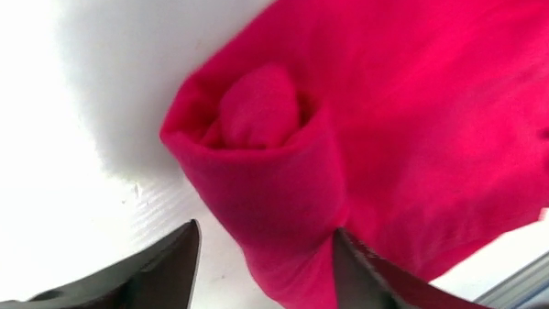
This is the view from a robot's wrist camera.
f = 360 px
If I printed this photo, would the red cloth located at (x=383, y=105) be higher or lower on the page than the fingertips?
The red cloth located at (x=383, y=105) is higher in the photo.

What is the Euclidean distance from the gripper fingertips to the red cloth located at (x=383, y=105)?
About 85mm from the red cloth located at (x=383, y=105).

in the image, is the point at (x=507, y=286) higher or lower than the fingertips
The point at (x=507, y=286) is lower in the image.

